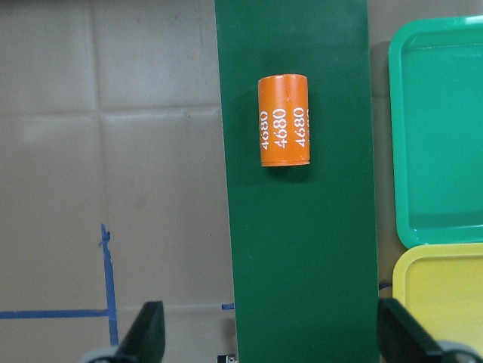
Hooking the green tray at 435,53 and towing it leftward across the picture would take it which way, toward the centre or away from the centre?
toward the centre
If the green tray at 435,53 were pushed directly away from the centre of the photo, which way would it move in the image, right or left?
right
